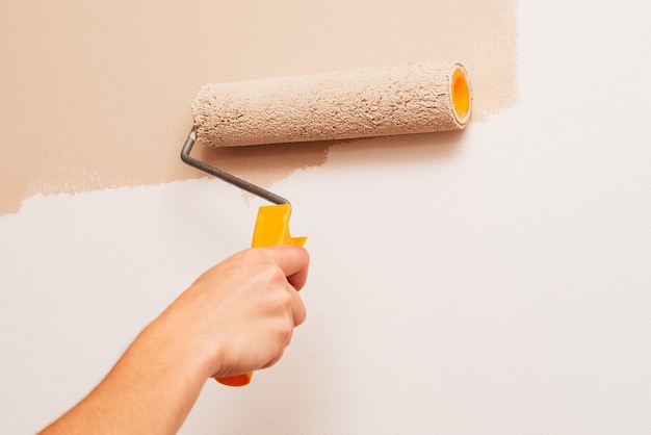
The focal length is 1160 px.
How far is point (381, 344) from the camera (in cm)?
82.9
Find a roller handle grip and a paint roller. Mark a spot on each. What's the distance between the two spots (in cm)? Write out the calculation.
Roller handle grip: pixel (267, 237), depth: about 76.5 cm
Paint roller: pixel (321, 122), depth: about 82.1 cm
Offset across the image: about 8.8 cm
Depth offset = 82.1 - 76.5 = 5.6 cm
Distance = sqrt(offset across the image^2 + depth offset^2) = sqrt(8.8^2 + 5.6^2) = 10.4 cm
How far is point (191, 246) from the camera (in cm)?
89.7
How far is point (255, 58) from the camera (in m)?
0.892
